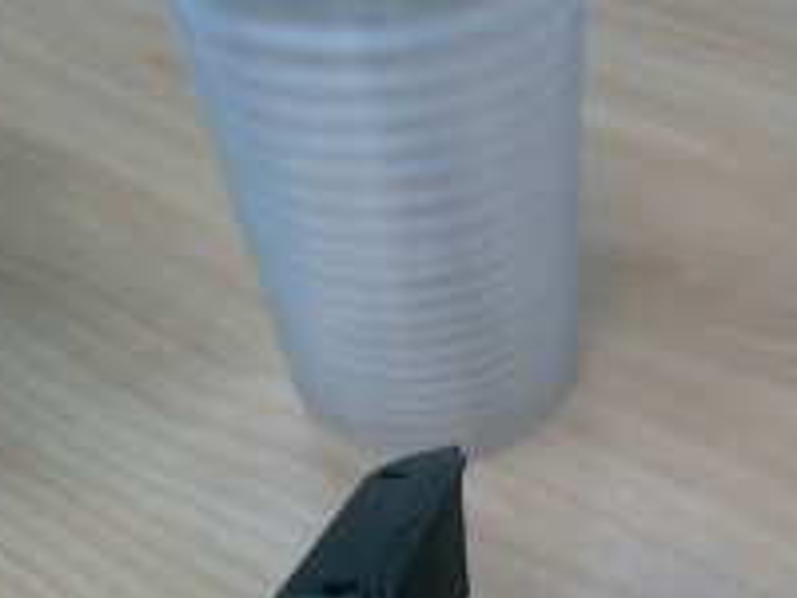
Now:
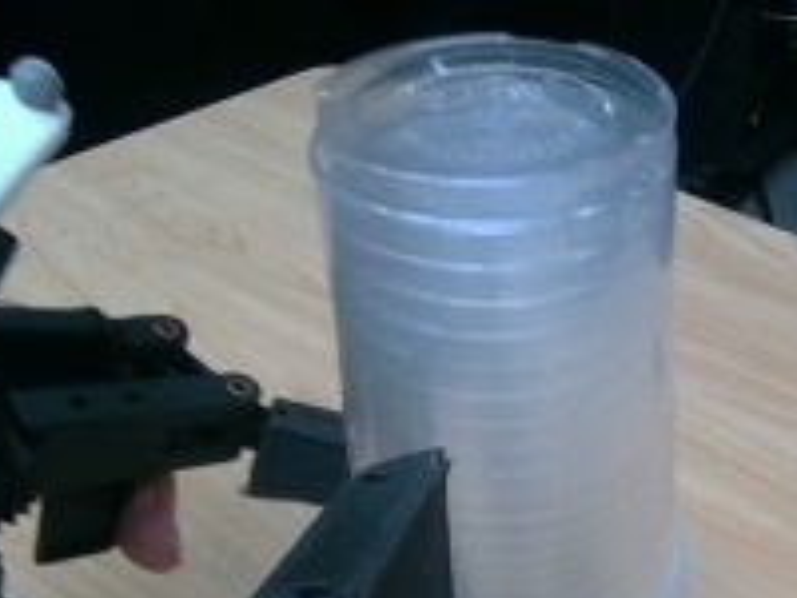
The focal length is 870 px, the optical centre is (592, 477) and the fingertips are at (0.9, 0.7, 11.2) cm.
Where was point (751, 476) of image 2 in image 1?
[672, 109]
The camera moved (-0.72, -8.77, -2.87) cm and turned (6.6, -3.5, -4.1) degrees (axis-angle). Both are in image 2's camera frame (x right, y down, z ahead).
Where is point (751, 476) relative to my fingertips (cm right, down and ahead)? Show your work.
In image 1: (672, 109)
Lens distortion: small
With the camera's turn undone = (672, 109) rotated by (-6.6, 3.5, 4.1) degrees = (744, 228)
Parallax in y = 228 - 476 = -248 px
Pixels from centre = 228 - 477 = -249 px
Depth = (focal length * move down - pixels from centre * move ahead) / parallax = (870 * (-8.77) - (-249) * (-2.87)) / (-248) = (-7629.9 - 714.63) / (-248) = -8344.53 / (-248) = 33.6 cm
Right of the camera = (x - centre x) * depth / focal length = (751 - 592) * 33.6 / 870 = 6.1 cm
Down from the camera = (y - centre y) * depth / focal length = (476 - 477) * 33.6 / 870 = 0.0 cm
Offset = (right, down, depth) - fingertips = (6.1, 0.0, 33.6) - (0.9, 0.7, 11.2) = (5.2, -0.7, 22.4) cm
Would the fingertips close on that exact spot? no
